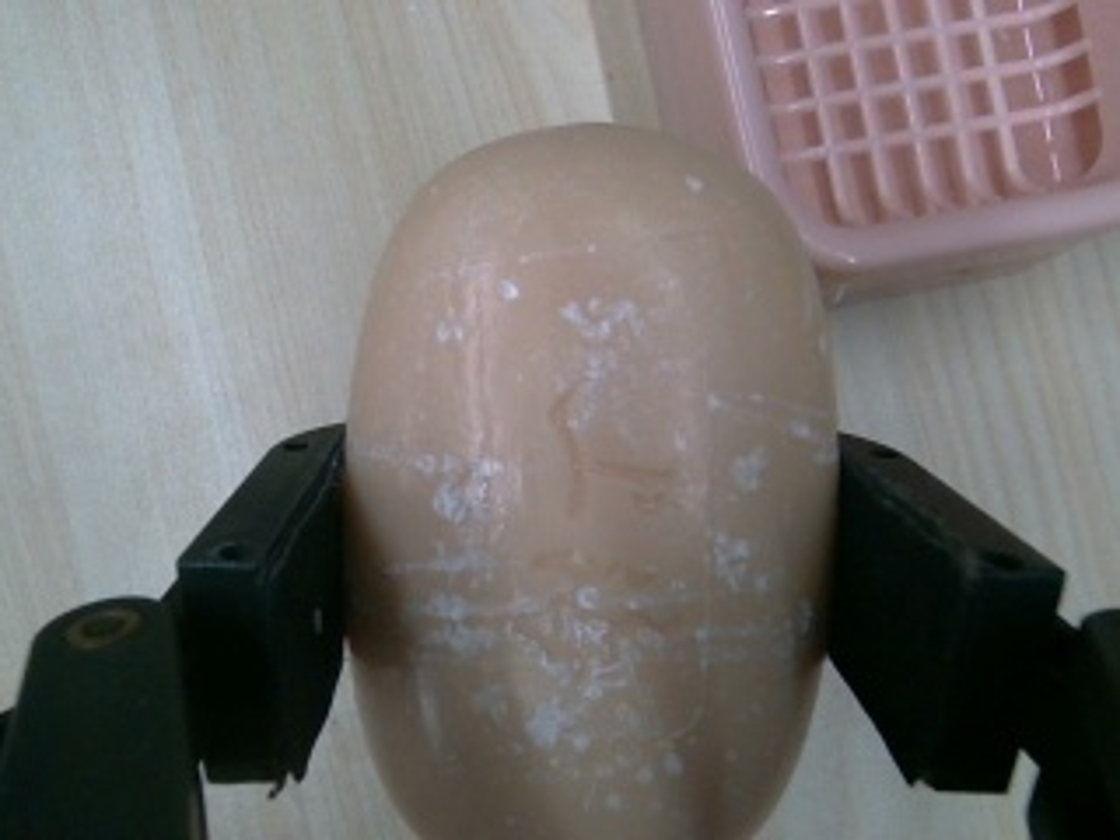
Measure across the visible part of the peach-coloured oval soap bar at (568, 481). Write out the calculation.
Real size ≈ 5.0 cm
Edge pixels: (348, 481), (834, 481)
Size in the image = 834 − 348 = 486 px
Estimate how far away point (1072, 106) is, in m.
0.15
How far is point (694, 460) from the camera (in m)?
0.07
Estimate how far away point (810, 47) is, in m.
0.15
